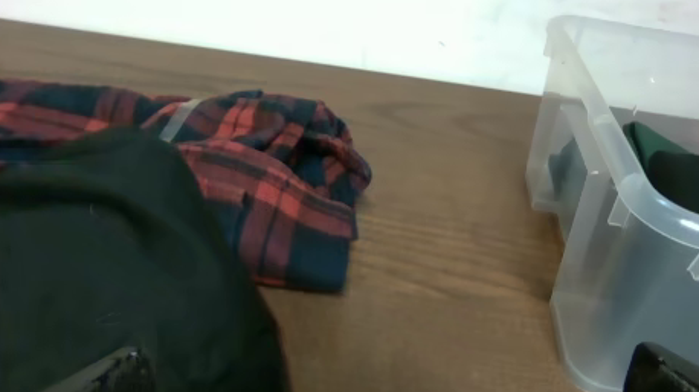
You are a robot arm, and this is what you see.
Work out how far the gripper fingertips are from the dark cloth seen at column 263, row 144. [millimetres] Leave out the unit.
260
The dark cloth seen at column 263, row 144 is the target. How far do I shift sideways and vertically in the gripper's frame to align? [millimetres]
79 to the left / 43 down
